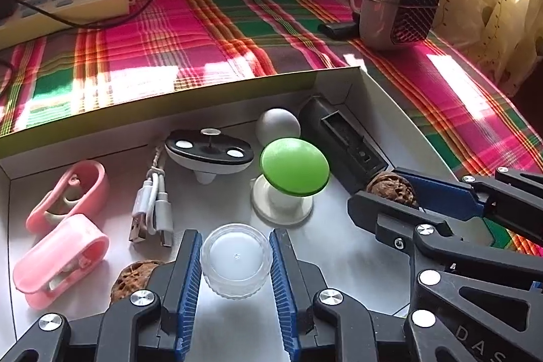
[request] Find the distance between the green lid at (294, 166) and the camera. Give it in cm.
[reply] 13.9 centimetres.
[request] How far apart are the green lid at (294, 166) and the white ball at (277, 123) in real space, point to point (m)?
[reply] 0.037 metres.
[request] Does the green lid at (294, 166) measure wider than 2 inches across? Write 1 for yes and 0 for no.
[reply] 0
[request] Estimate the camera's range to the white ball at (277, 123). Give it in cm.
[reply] 16.8 centimetres.
